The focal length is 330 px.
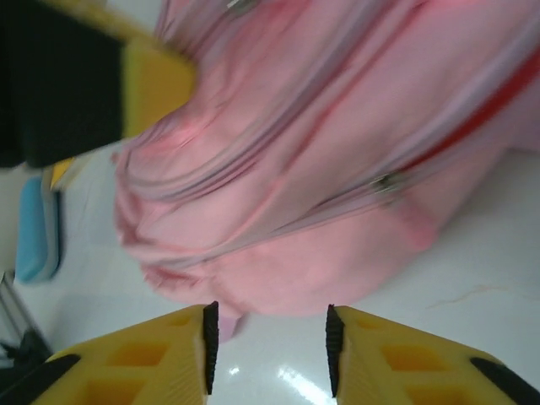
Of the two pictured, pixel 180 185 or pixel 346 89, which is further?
pixel 180 185

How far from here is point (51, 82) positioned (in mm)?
99

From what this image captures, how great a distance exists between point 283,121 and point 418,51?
53 millimetres

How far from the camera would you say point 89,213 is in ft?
1.538

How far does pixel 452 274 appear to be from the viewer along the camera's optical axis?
0.175 metres

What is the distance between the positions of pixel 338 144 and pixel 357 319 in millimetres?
67

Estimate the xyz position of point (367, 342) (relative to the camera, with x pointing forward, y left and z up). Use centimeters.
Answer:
(6.9, -2.1, -2.9)

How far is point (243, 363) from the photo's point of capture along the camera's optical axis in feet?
0.809

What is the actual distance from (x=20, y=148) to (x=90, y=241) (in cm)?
38.1

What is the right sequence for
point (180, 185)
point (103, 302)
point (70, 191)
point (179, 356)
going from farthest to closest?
point (70, 191), point (103, 302), point (180, 185), point (179, 356)

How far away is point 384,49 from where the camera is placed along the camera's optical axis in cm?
11.8

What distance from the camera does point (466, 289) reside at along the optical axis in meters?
0.169

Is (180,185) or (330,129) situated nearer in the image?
(330,129)

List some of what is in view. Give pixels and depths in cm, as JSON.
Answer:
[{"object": "student bag", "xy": [295, 169], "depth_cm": 13.2}]

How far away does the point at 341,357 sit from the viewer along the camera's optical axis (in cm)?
8.2

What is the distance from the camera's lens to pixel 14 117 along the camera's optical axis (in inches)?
3.97

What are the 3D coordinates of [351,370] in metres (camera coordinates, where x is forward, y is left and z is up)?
(0.073, -0.018, -0.037)

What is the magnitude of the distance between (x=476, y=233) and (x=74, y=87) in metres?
0.190
